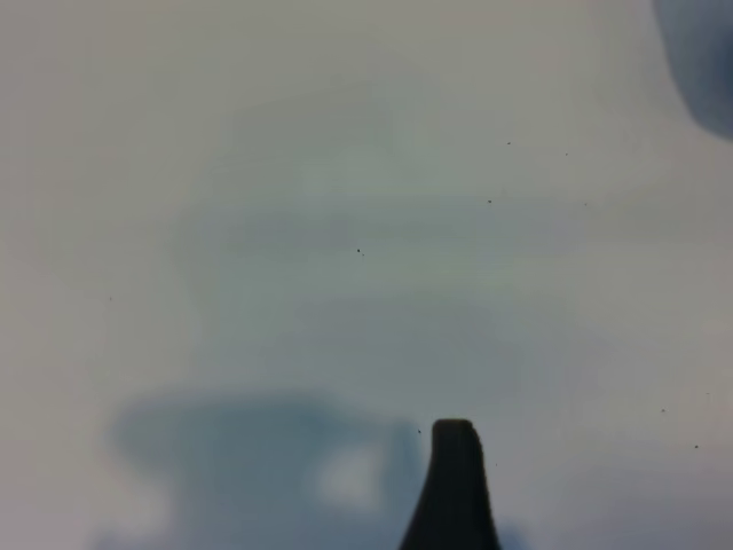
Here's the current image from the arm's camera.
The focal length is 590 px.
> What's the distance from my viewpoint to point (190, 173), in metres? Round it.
About 0.27 metres.
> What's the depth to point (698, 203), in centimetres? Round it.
About 25 centimetres.
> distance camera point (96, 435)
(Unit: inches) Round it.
About 8 inches.
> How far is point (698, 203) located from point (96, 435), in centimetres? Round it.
About 25 centimetres.
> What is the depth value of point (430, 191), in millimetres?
About 257 millimetres.
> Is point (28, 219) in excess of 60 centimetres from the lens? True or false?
False.
